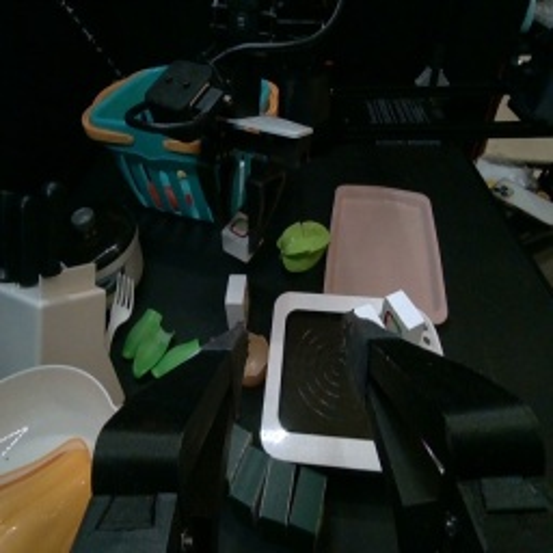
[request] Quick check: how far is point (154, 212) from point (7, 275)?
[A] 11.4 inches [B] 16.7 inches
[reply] [A] 11.4 inches
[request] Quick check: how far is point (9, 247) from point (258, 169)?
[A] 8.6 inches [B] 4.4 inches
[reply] [A] 8.6 inches
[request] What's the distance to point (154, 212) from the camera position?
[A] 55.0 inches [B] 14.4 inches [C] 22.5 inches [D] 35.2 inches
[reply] [C] 22.5 inches
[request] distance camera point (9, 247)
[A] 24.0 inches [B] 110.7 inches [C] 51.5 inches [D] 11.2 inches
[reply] [D] 11.2 inches
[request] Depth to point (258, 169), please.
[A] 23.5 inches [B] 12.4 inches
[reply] [B] 12.4 inches
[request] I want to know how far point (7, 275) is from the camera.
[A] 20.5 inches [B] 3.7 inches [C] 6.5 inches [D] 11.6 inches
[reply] [D] 11.6 inches
